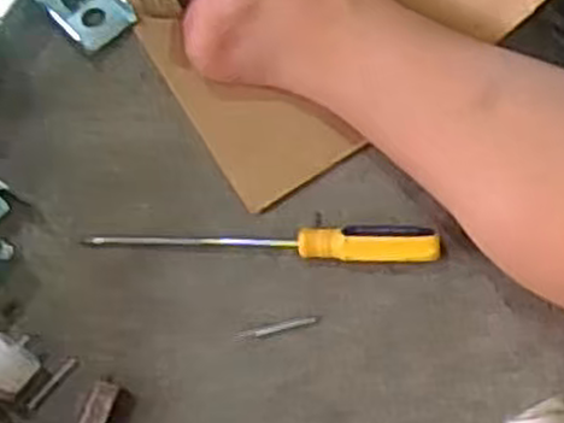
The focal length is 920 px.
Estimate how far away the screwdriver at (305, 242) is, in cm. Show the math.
Opposite edges: (86, 245), (442, 245)
Real size across the line of sight ≈ 22.1 cm
Size in the image = 442 − 86 = 356 px
Depth = focal length × real size / size in the image = 920 × 22.1 / 356 = 57.1 cm
